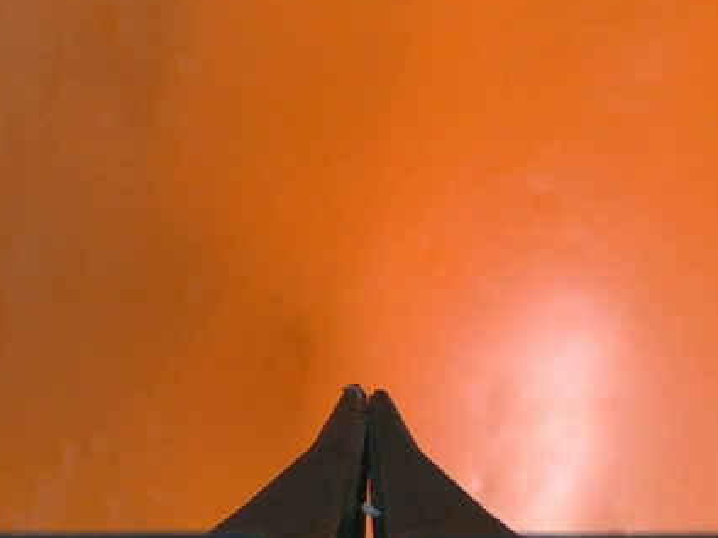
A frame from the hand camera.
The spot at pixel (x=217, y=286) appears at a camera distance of 18.3 cm.
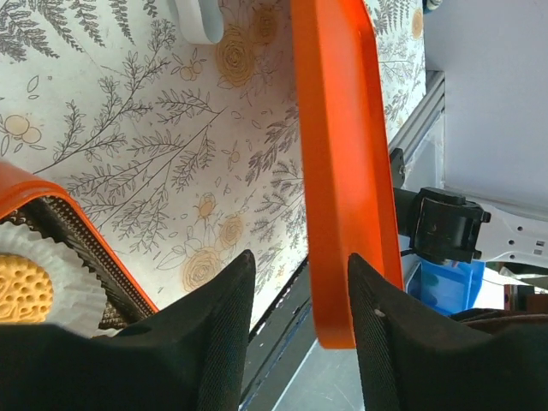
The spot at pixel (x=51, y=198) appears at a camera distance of 16.2 cm.
